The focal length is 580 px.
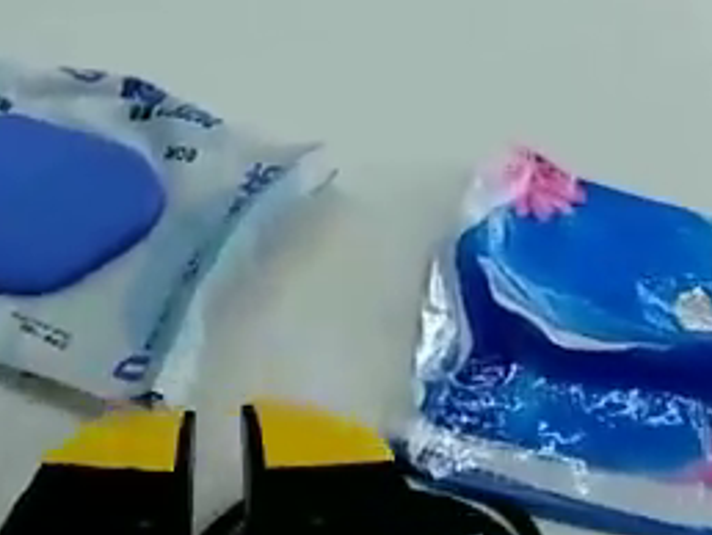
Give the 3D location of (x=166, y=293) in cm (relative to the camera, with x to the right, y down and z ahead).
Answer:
(-5.6, 0.9, 16.9)

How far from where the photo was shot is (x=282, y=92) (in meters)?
0.225

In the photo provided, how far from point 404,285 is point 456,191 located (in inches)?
1.57

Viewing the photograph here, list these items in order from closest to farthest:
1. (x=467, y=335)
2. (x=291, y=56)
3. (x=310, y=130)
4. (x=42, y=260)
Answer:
(x=467, y=335), (x=42, y=260), (x=310, y=130), (x=291, y=56)

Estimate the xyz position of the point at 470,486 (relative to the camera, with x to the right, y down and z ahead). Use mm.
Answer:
(33, 60, 150)

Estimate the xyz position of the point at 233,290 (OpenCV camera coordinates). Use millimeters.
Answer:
(-39, 8, 184)

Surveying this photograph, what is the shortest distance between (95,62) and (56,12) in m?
0.061

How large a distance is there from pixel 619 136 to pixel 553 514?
13.8cm

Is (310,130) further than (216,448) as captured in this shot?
Yes

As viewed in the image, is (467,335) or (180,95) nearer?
(467,335)

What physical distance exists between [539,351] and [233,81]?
0.161 m

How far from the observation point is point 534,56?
23.0 cm

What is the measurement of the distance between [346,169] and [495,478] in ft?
0.382

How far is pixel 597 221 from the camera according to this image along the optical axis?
0.186 m

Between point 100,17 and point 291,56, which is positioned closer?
point 291,56

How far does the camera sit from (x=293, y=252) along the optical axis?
0.626 feet

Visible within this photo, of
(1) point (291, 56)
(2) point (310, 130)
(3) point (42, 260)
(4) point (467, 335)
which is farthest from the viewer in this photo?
(1) point (291, 56)

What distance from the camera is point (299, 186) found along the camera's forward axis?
18.3 cm

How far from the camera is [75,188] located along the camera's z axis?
0.629 feet

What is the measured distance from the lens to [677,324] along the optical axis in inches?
5.91

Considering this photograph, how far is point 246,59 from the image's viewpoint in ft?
0.772

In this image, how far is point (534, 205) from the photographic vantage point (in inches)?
7.43

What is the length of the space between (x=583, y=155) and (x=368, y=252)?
9.0cm
